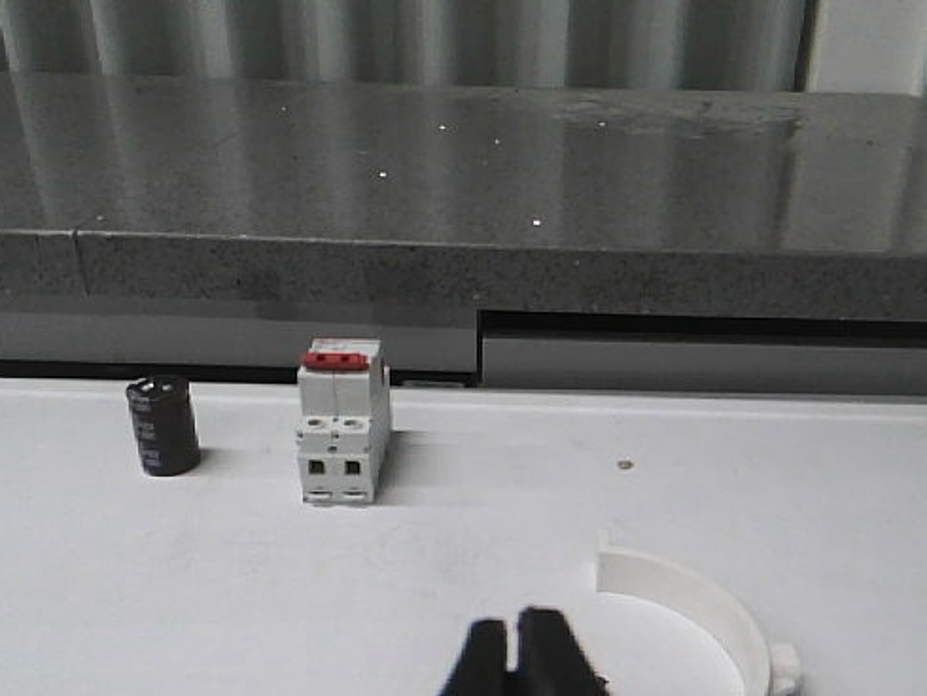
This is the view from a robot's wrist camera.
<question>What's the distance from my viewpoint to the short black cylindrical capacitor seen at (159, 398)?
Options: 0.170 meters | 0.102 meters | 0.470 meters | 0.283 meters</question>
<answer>0.470 meters</answer>
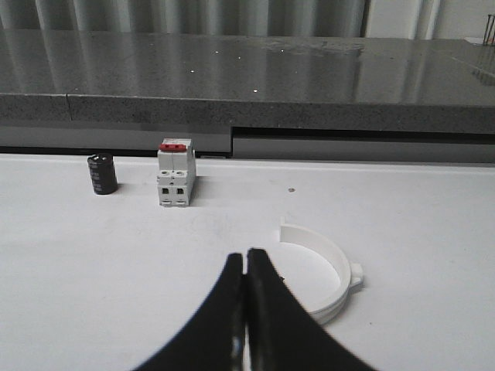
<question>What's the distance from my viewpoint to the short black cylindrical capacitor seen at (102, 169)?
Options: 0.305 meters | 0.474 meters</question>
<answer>0.474 meters</answer>
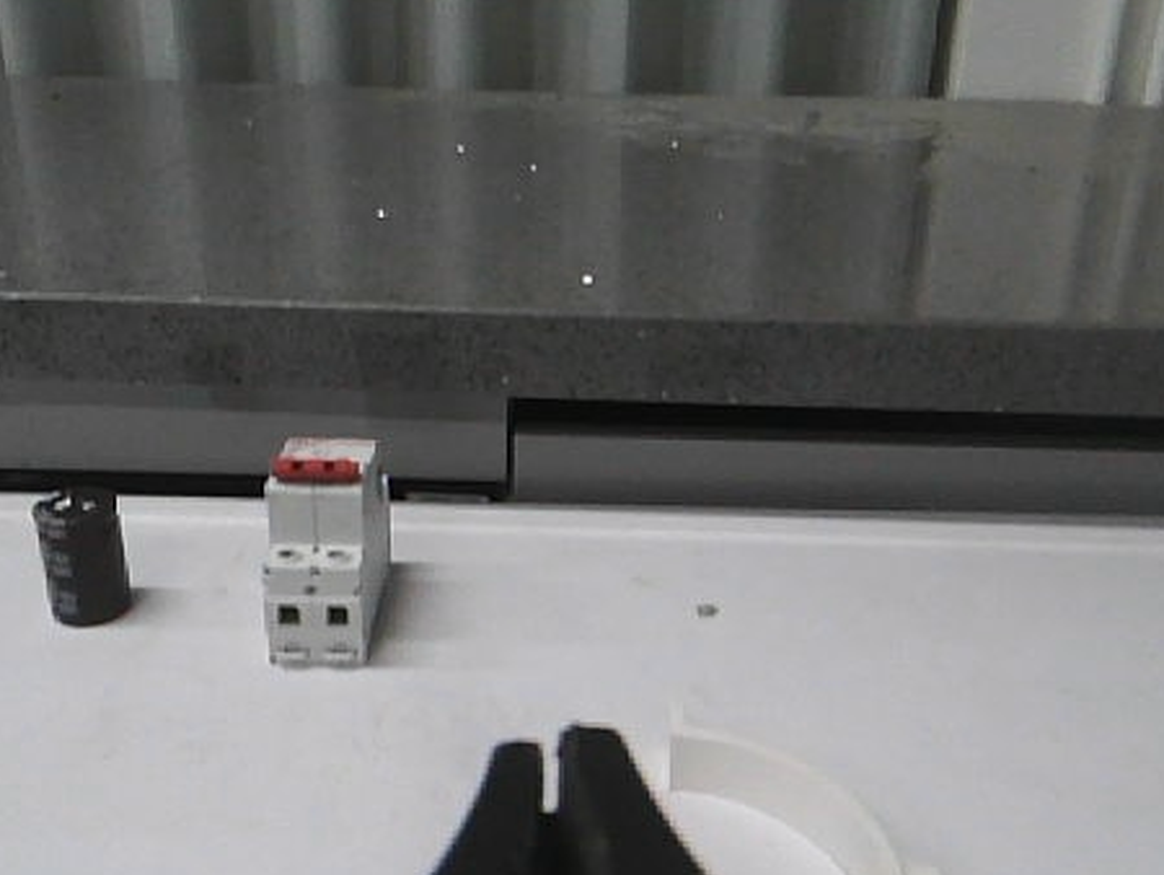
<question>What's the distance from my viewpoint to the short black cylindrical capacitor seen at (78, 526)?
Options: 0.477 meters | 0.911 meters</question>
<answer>0.477 meters</answer>
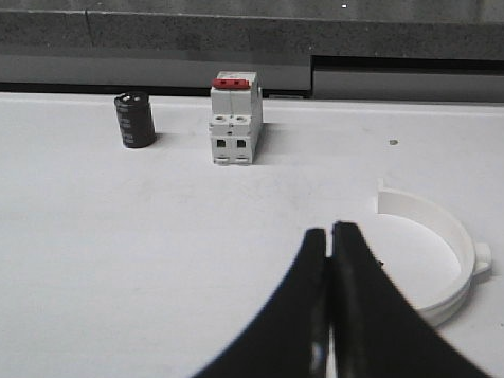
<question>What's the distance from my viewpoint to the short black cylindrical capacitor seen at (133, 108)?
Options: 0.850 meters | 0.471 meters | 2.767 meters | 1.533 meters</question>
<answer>0.471 meters</answer>
